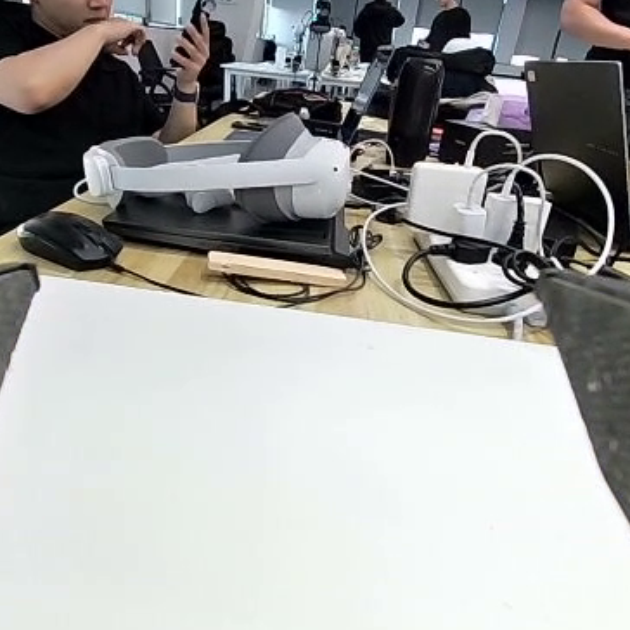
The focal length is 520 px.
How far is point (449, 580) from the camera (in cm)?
23.1
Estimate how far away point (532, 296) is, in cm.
47.0
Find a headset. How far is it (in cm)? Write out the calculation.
Pixel: (288, 175)
Edge pixels: (83, 167), (350, 167)
Span in pixels = 350 - 83 = 267 px
Physical span ≈ 28.4 cm
Distance from the camera = focal length * physical span / span in pixels = 520 * 28.4 / 267 = 55.3 cm
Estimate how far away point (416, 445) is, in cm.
30.7
